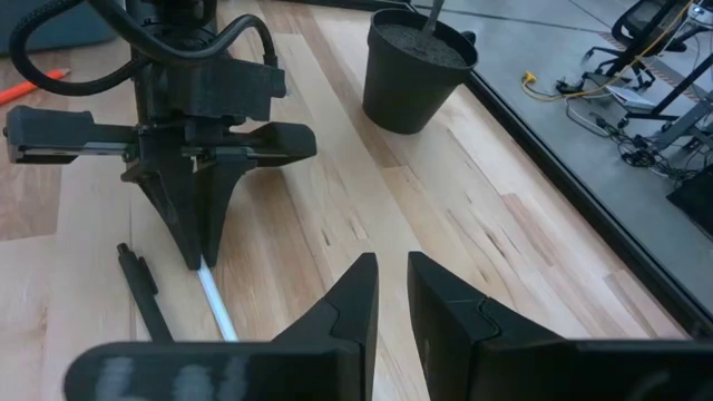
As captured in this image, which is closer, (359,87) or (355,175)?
(355,175)

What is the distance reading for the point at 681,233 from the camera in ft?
6.596

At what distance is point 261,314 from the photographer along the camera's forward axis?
243 mm

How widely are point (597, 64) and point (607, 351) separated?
3967 mm

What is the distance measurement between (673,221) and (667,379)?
8.930ft

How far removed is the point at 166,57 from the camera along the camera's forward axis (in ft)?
0.538

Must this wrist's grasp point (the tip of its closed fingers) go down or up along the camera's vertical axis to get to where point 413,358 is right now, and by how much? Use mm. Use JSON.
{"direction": "down", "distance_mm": 90}

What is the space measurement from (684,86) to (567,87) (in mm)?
791

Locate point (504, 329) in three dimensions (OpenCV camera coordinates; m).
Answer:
(0.025, 0.022, 0.061)

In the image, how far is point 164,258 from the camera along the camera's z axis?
0.249 meters

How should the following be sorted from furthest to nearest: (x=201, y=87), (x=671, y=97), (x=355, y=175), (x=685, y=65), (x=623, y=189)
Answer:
(x=685, y=65) → (x=671, y=97) → (x=623, y=189) → (x=355, y=175) → (x=201, y=87)

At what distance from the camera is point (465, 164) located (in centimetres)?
42.0

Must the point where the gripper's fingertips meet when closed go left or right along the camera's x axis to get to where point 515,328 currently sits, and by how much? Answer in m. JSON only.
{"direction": "right", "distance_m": 0.017}

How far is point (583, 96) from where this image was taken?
2.822 m

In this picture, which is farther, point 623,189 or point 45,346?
point 623,189

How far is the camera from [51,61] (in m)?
0.344

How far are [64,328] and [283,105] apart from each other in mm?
278

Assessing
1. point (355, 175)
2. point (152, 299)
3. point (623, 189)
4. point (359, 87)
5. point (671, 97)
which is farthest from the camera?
point (671, 97)

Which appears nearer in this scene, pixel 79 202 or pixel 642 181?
pixel 79 202

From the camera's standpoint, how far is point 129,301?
8.88 inches

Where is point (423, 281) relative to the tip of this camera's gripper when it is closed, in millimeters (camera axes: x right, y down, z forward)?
(5, 0, -25)

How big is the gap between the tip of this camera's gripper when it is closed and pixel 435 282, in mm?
27

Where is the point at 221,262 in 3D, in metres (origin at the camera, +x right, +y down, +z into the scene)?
(-0.098, 0.043, 0.260)

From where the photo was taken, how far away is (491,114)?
1.696 ft

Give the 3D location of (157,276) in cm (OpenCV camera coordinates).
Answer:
(-13.3, 5.0, 24.0)

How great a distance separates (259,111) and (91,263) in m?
0.149

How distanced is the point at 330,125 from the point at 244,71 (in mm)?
192
